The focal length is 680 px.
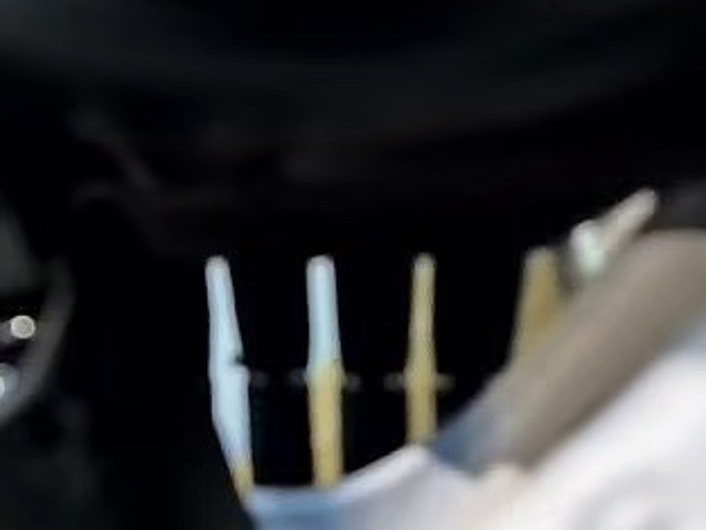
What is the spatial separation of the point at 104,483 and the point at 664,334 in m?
0.060

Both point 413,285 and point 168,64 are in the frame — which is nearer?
point 168,64

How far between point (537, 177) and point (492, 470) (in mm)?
43

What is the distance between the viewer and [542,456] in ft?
0.264

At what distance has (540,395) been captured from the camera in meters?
0.085

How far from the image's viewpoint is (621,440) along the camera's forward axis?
59 millimetres

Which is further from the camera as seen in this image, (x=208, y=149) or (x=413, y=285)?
(x=413, y=285)

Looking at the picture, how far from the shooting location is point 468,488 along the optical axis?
0.304 feet

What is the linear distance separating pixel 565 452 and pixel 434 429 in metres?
0.057

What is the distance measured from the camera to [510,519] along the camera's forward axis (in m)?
0.059

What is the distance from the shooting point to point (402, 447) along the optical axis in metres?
0.127

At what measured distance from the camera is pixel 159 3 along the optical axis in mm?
50

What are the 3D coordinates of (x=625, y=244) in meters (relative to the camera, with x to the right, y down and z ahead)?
(0.035, -0.002, 0.086)

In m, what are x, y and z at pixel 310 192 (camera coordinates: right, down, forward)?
(-0.004, -0.006, 0.064)

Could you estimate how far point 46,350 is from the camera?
0.183ft

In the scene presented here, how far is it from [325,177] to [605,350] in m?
0.040

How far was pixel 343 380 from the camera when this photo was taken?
130 mm

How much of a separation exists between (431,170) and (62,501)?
0.147 feet

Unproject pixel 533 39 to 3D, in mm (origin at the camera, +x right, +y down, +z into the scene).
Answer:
(14, -17, 55)

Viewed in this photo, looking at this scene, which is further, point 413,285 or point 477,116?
point 413,285
